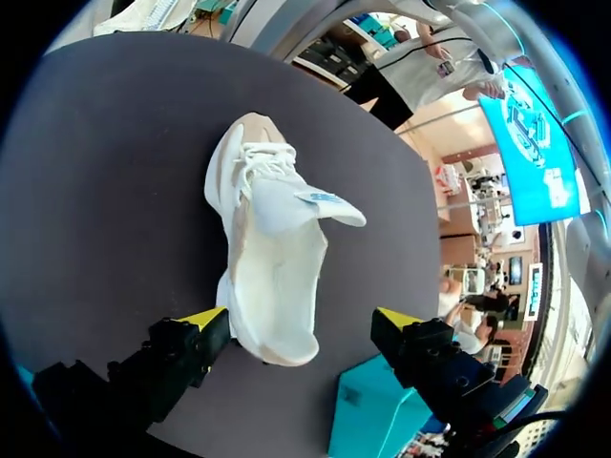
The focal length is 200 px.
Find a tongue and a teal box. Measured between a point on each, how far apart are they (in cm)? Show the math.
Tongue: pixel (284, 205), depth: about 11.7 cm
Teal box: pixel (374, 400), depth: about 23.8 cm
Offset in the image plane: about 32.4 cm
Depth offset = 23.8 - 11.7 = 12.1 cm
Straight-line distance = sqrt(offset in the image plane^2 + depth offset^2) = sqrt(32.4^2 + 12.1^2) = 34.6 cm
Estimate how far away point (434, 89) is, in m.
0.657
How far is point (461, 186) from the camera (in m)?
1.824
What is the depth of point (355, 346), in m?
0.348
